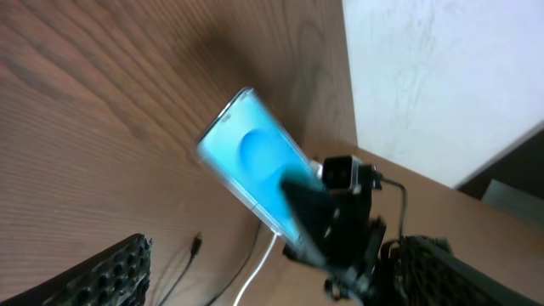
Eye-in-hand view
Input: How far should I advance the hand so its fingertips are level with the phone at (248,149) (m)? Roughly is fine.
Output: 0.12 meters
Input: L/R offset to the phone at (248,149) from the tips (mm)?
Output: 19 millimeters to the left
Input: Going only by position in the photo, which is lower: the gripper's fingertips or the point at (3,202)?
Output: the gripper's fingertips
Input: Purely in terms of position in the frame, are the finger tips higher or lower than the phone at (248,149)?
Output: lower
